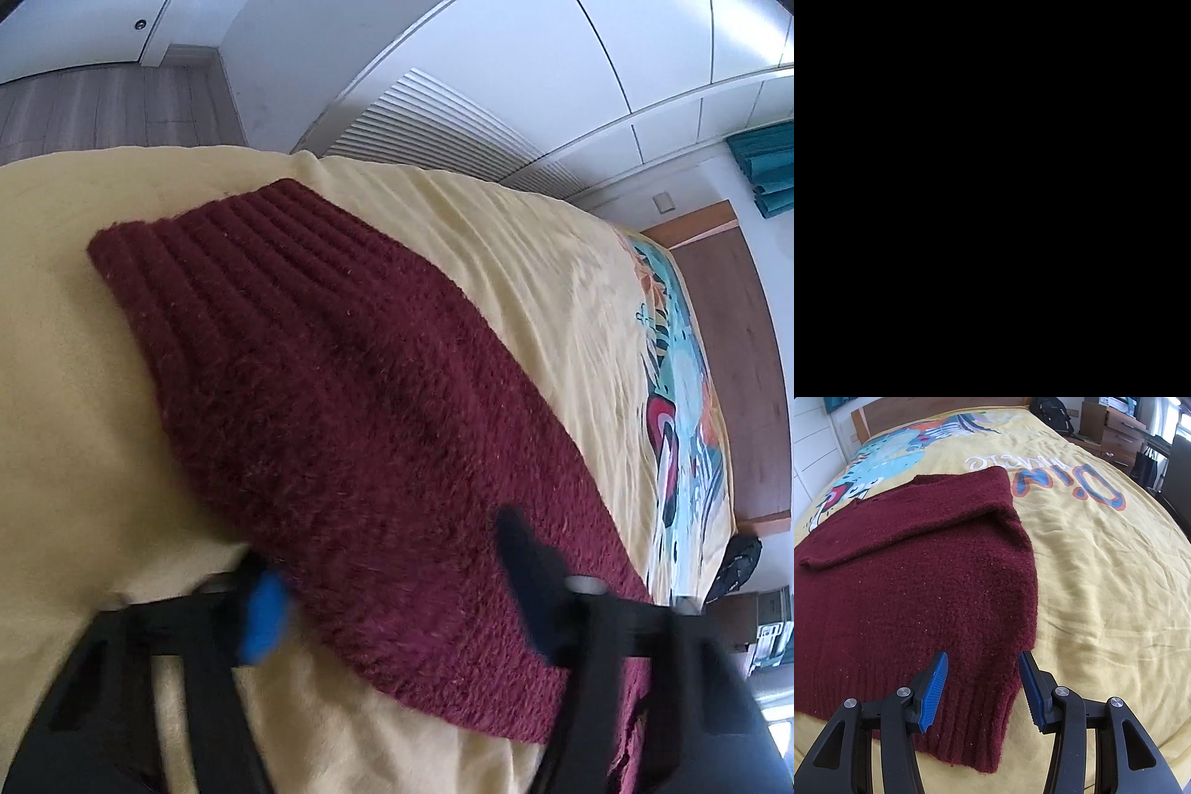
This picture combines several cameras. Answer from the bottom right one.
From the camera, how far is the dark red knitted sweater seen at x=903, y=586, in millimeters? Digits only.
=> 198
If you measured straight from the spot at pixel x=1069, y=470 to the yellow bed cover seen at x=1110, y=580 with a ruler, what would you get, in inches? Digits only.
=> 13.1
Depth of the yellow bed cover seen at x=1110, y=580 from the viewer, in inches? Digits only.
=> 7.9
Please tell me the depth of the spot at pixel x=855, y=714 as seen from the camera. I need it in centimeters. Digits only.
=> 5.0
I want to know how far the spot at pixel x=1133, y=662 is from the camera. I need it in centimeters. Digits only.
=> 15.5
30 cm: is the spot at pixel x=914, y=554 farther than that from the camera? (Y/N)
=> N
